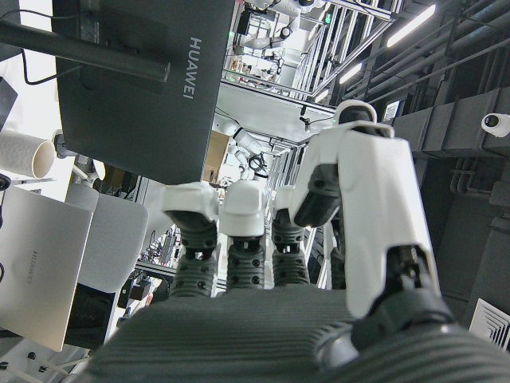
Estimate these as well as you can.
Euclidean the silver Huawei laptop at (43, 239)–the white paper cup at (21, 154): 18.7 centimetres.
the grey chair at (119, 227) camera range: 173.7 centimetres.
